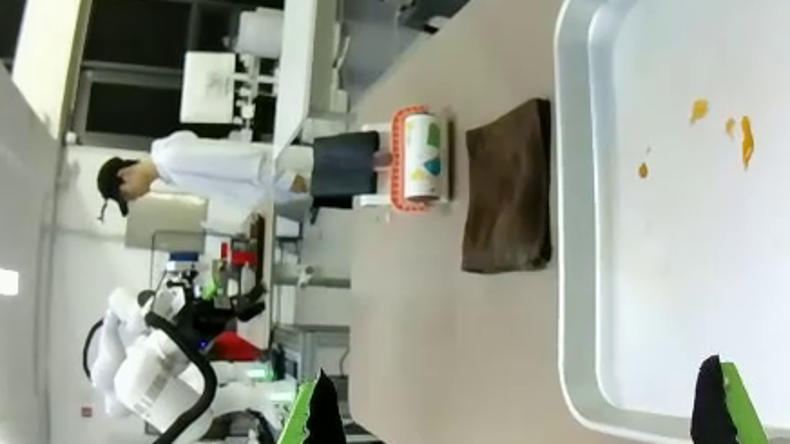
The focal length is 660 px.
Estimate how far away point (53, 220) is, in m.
5.417
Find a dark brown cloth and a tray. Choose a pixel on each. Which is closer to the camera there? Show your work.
Dark brown cloth: at (510, 151), depth ≈ 64.1 cm
Tray: at (727, 15), depth ≈ 37.9 cm
Compare the depths: 37.9 < 64.1
Closer: tray
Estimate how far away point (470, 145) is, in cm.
72.9
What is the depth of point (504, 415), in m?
0.625
